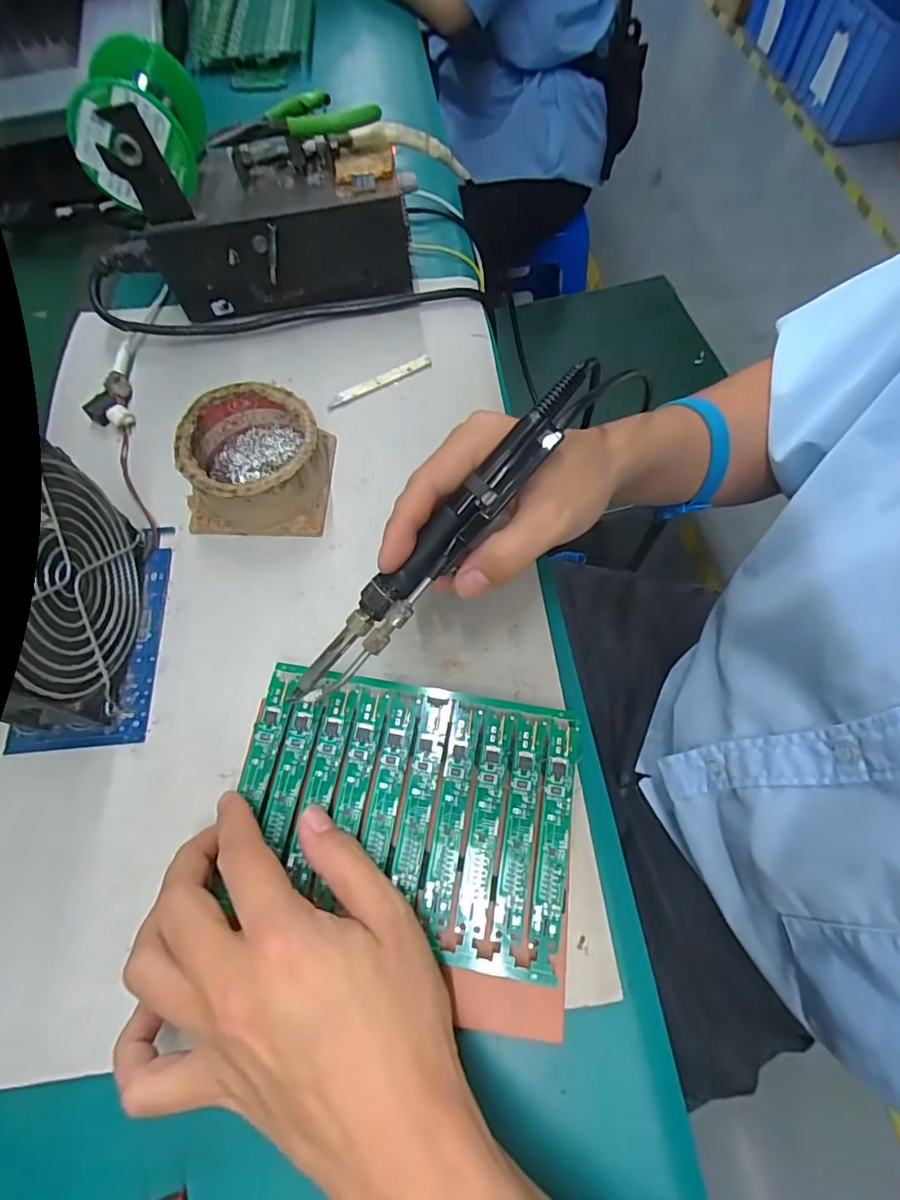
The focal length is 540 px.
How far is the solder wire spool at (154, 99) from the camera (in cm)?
34.7
